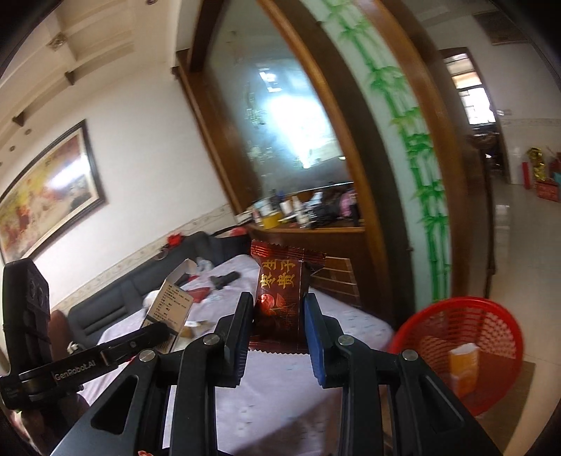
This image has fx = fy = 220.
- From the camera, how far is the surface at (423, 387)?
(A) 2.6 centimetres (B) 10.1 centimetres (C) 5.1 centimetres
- C
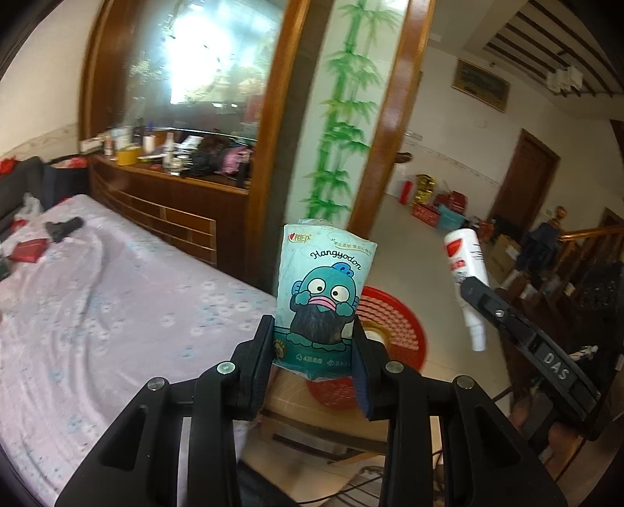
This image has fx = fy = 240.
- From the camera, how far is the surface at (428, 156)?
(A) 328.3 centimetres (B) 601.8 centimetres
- A
